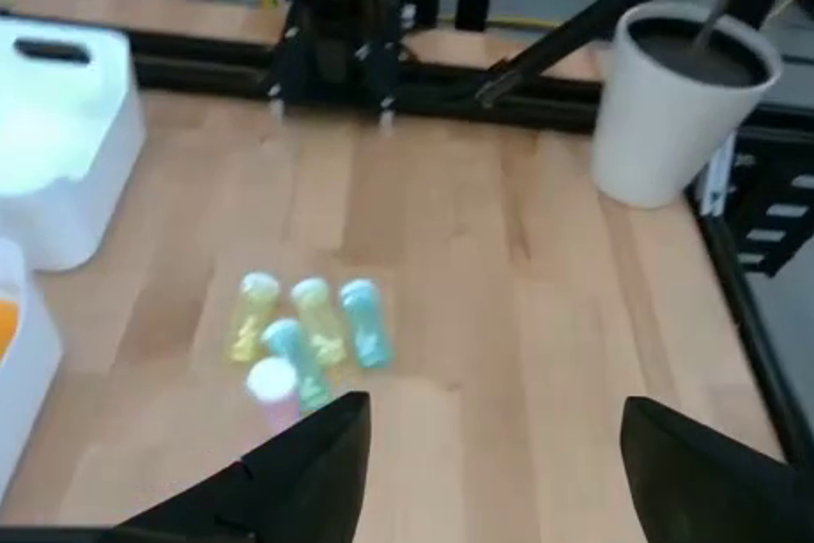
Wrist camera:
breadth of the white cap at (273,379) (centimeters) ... 2.5
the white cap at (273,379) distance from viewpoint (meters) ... 0.324
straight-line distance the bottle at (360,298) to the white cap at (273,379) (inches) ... 4.3
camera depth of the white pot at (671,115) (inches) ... 18.2
